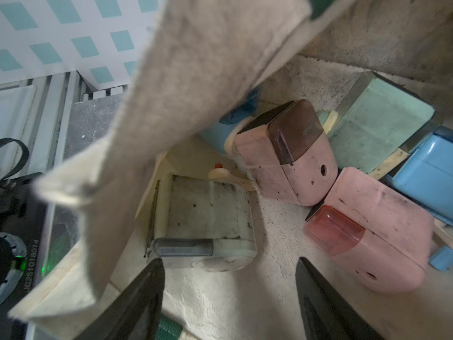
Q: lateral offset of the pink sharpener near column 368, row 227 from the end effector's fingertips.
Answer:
Probably 10 cm right.
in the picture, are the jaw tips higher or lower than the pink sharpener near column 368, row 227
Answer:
The jaw tips are lower in the picture.
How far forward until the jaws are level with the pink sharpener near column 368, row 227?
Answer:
5 cm along the approach axis.
